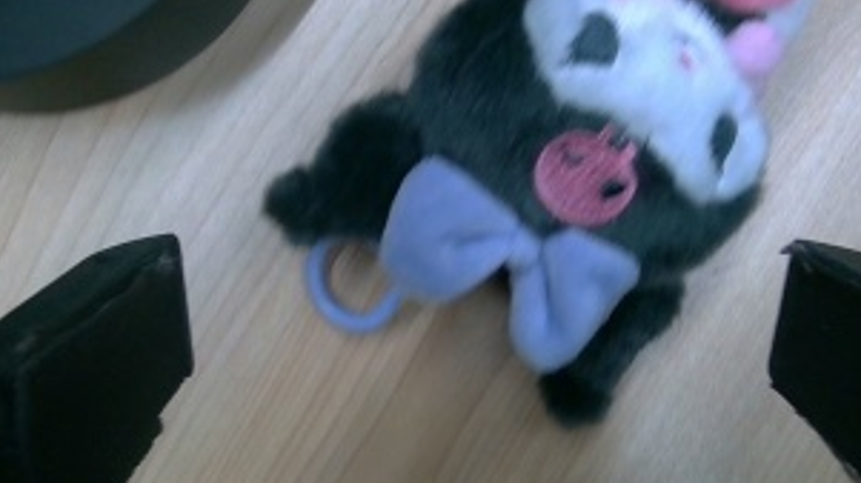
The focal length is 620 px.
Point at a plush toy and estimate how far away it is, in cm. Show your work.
Pixel: (556, 164)
Opposite edges: (435, 302), (714, 23)
Size in the image = √((714 − 435)² + (302 − 23)²) = 395 px
Actual size ≈ 7.2 cm
Depth = focal length × actual size ÷ size in the image = 620 × 7.2 ÷ 395 = 11.3 cm
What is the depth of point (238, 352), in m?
0.163
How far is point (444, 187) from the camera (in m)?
0.116
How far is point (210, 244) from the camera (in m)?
0.164
